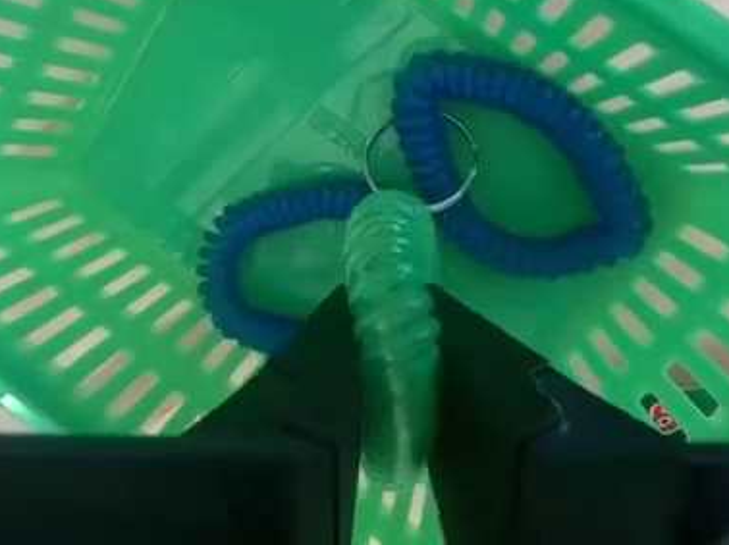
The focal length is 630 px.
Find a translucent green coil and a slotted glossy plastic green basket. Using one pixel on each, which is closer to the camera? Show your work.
Translucent green coil: pixel (392, 314), depth ~ 8.8 cm
Slotted glossy plastic green basket: pixel (89, 81), depth ~ 14.7 cm
Compare the depths: 8.8 < 14.7
Closer: translucent green coil
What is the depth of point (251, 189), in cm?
15.0
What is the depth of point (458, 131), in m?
0.138
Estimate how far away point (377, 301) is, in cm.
9.1
